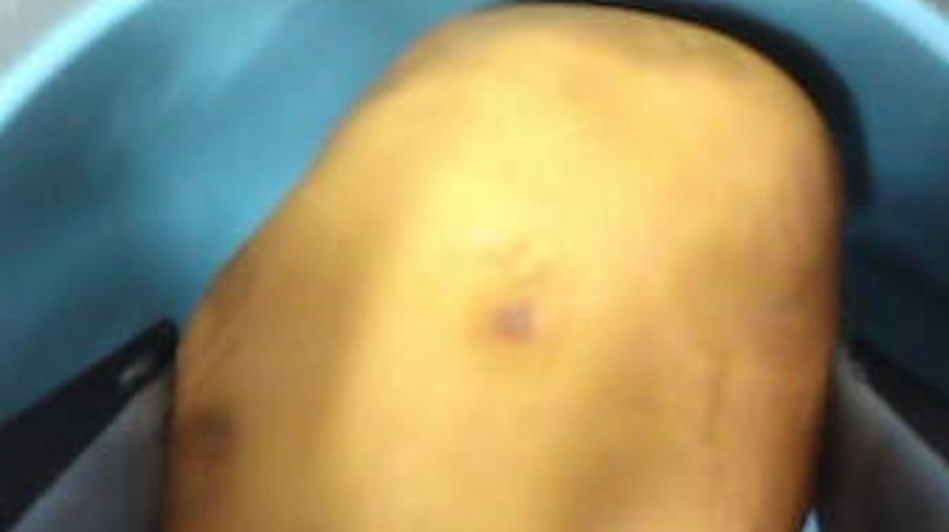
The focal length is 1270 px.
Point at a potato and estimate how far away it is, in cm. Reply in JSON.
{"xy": [502, 395], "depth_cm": 9.9}
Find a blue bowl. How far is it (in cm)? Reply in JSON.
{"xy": [74, 215], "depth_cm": 13.2}
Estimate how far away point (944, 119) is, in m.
0.118
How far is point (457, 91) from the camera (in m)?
0.113
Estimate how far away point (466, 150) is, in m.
0.108
